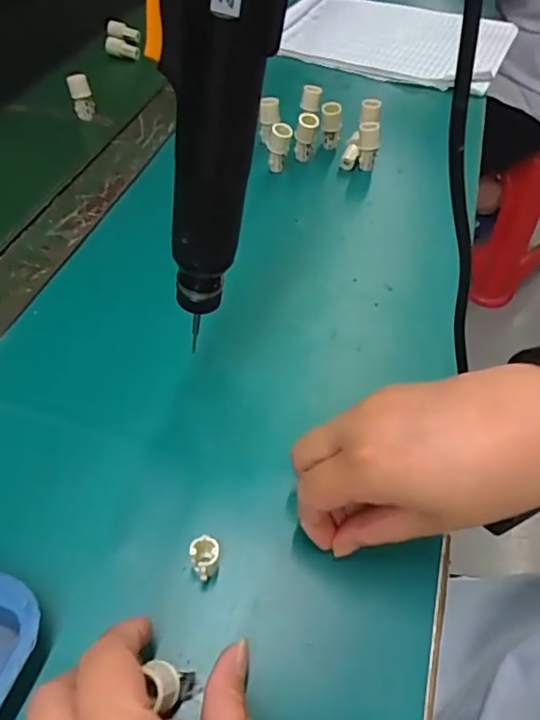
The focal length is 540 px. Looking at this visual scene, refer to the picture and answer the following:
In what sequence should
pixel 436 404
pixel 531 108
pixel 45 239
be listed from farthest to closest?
pixel 531 108 > pixel 45 239 > pixel 436 404

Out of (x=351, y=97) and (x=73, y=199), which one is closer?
(x=73, y=199)

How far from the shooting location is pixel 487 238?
4.216 ft

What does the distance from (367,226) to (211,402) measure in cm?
22.0

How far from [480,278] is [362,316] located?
106.4cm

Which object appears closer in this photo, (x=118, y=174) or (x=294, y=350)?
(x=294, y=350)

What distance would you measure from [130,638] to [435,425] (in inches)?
6.01

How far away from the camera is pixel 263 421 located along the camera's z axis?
1.159ft

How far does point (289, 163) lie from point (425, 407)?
344 mm

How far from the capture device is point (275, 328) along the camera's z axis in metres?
0.380

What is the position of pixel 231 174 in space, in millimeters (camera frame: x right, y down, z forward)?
(-17, -84, 245)

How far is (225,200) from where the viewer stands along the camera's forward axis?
0.826 feet

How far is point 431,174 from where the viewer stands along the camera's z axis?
0.635 m

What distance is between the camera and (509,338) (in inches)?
66.69

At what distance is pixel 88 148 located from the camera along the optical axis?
584 mm

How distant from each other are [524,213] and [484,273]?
15.9cm

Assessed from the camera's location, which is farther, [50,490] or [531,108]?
[531,108]

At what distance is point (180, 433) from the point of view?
337 mm

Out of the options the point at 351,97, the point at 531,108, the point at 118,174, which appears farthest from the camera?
the point at 531,108

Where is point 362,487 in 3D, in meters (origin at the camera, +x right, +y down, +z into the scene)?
(0.040, 0.056, 0.236)

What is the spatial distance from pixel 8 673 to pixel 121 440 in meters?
0.130

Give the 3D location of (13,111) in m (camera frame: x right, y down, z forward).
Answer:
(-0.268, -0.261, 0.569)

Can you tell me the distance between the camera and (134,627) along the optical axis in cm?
22.8
